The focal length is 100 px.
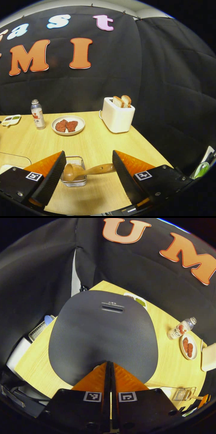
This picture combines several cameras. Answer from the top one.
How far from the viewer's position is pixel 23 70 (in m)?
0.475

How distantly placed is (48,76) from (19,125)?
1.538ft

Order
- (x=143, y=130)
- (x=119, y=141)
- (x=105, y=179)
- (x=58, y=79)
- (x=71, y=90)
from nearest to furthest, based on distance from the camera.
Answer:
(x=105, y=179), (x=119, y=141), (x=58, y=79), (x=71, y=90), (x=143, y=130)

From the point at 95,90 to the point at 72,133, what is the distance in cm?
44.7

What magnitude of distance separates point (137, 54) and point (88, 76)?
1.718 feet

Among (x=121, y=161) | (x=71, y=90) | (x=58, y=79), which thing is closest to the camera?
(x=121, y=161)

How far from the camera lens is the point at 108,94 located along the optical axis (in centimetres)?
81.6

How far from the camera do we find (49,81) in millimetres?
601

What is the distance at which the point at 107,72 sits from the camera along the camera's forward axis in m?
0.733

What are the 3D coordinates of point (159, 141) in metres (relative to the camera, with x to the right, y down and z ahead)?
(0.489, 0.330, 0.740)

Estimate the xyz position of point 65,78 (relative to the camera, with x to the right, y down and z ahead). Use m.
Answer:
(-0.308, -0.257, 0.641)

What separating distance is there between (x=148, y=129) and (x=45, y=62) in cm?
109.4

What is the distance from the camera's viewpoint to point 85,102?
0.774m

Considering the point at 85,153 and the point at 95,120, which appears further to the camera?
the point at 95,120

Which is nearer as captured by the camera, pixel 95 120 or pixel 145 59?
pixel 95 120

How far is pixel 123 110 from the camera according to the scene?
18.70 inches

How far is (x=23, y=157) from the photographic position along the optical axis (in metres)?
0.241

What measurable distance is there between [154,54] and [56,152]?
3.404 ft

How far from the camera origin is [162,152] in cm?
70.6

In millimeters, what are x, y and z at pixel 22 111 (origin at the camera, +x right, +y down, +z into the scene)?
(-742, 33, 601)

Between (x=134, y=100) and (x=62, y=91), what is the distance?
0.667 metres

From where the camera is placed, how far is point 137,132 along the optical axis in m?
0.553

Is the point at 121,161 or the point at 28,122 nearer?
the point at 121,161
